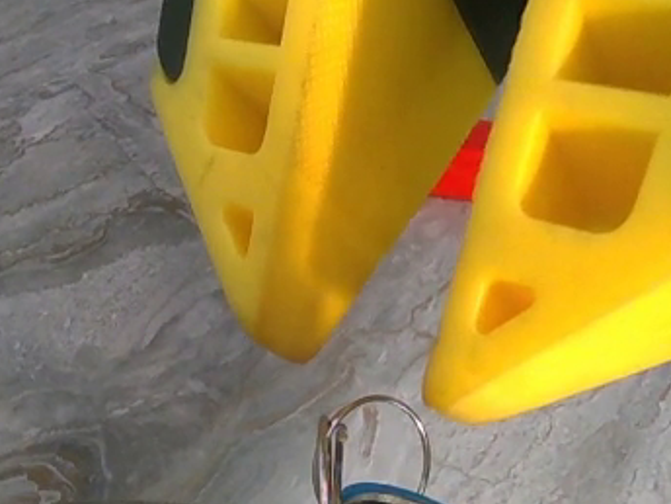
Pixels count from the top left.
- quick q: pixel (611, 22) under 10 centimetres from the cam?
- Yes
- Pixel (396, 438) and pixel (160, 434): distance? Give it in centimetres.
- Around 8.9 centimetres
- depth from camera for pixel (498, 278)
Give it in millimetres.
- Around 74 millimetres
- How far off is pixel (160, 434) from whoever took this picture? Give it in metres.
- Around 0.285 metres
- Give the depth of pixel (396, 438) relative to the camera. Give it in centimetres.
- Around 28.1 centimetres
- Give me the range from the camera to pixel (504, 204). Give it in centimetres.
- Around 7.4 centimetres
